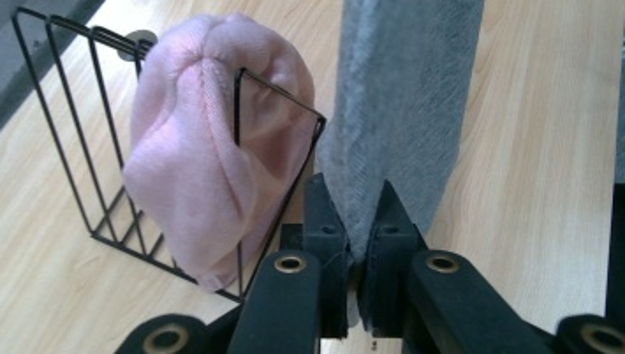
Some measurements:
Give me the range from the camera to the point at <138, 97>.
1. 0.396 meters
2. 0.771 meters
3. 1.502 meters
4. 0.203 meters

4. 0.203 meters

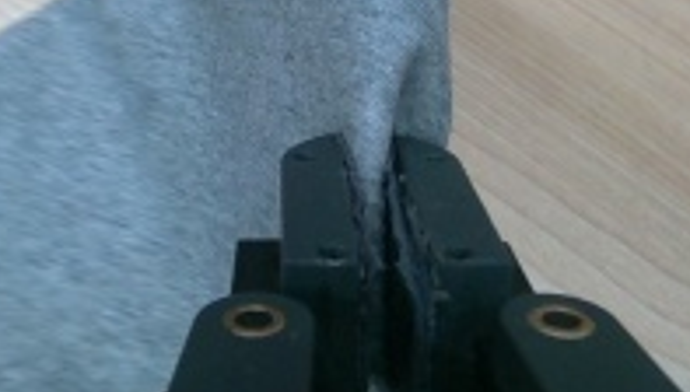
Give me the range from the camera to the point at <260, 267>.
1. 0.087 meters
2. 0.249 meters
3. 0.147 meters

1. 0.087 meters

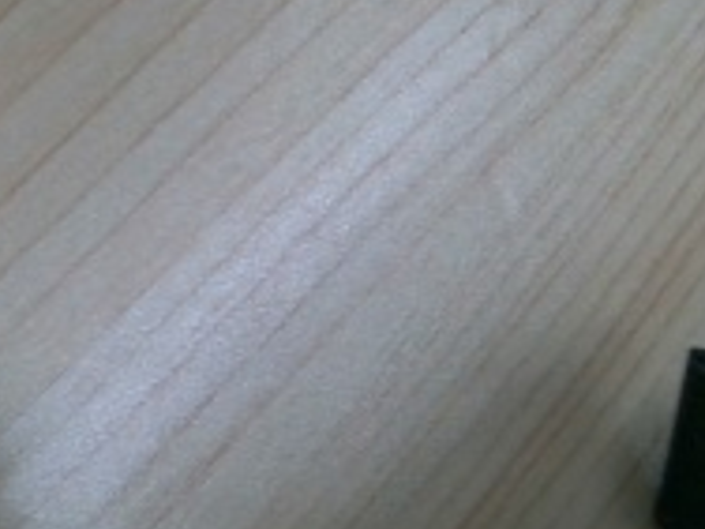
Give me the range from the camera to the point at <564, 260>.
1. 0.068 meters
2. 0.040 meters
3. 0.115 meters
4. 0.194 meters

3. 0.115 meters

